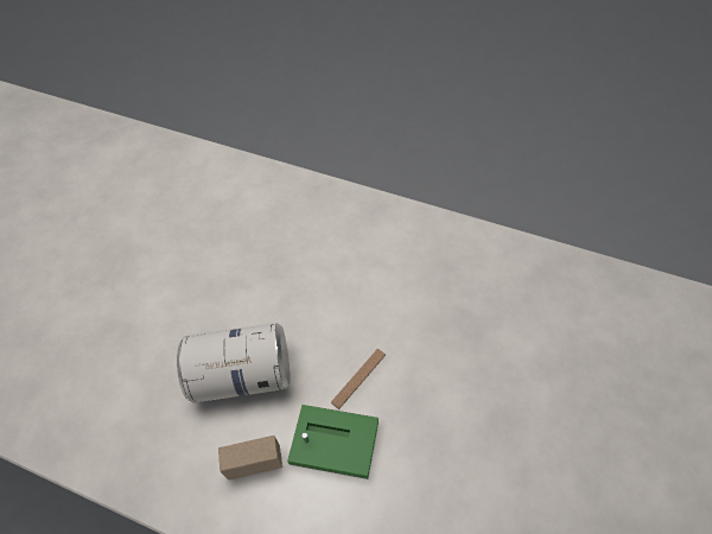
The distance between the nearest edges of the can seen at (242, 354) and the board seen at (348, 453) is 1 in.
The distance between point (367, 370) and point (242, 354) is 6 in.
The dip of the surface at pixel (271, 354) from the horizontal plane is 21°.
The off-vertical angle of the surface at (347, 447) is 90°.
